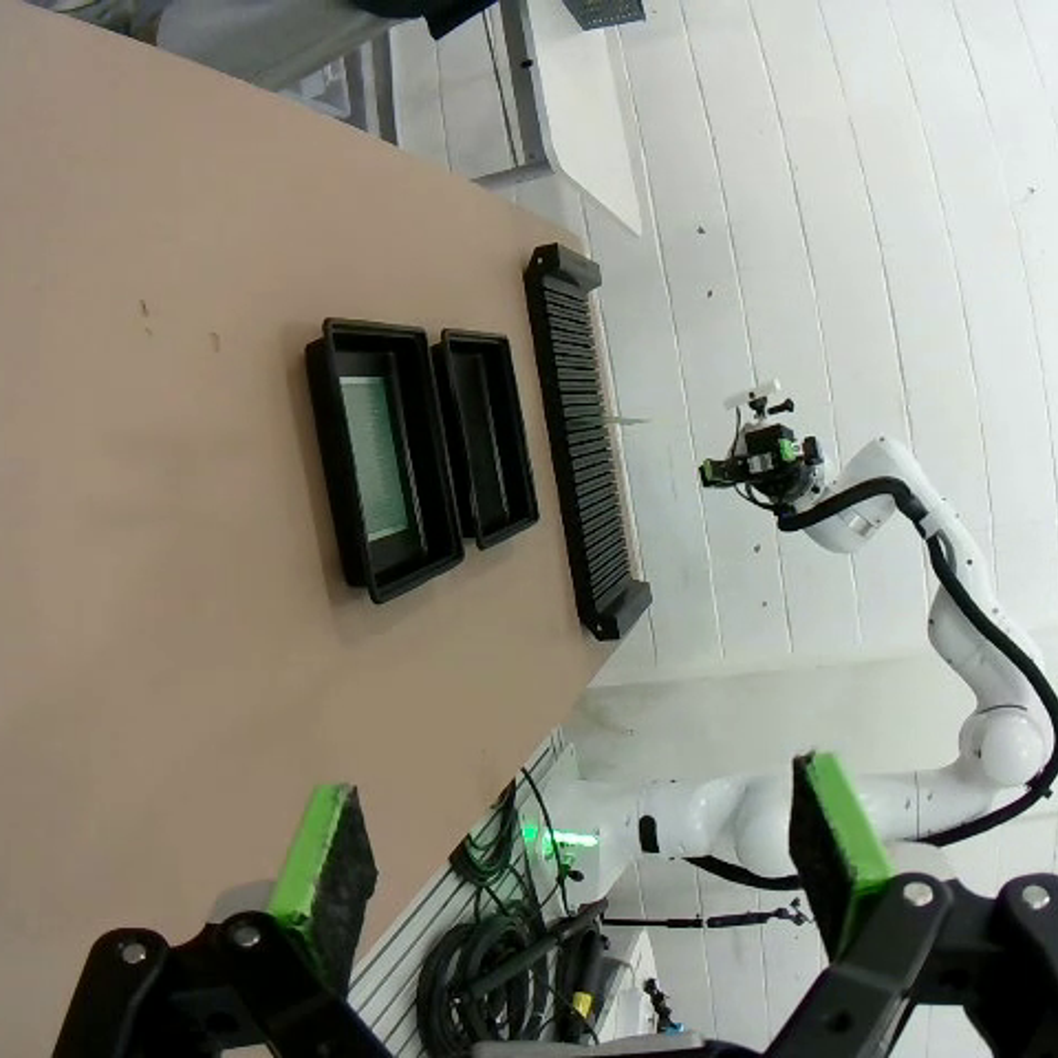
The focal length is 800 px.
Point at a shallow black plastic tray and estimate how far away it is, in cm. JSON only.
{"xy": [380, 560], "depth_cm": 56.1}
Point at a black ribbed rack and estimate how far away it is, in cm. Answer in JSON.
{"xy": [611, 600], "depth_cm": 101.4}
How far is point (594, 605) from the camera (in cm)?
95.4
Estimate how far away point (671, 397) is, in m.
2.105
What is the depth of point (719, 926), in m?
2.176
